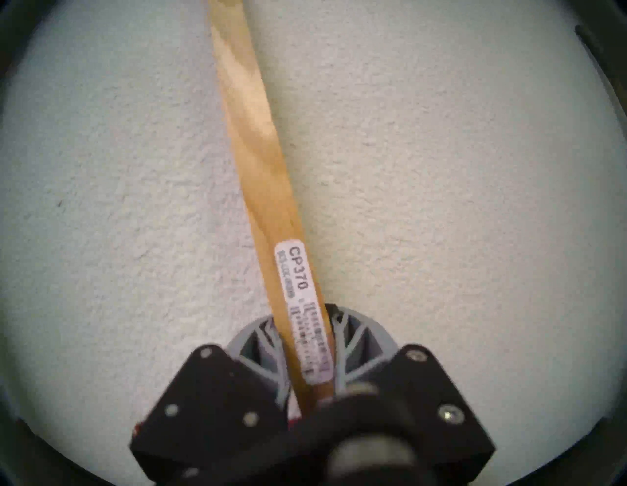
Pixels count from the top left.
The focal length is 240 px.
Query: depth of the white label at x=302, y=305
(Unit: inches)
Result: 3.1 inches
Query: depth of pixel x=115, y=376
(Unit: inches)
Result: 4.3 inches
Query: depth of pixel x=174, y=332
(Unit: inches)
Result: 4.6 inches
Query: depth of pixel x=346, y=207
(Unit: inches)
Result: 5.3 inches
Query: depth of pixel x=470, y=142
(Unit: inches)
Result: 6.0 inches
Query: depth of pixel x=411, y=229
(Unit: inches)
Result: 5.5 inches
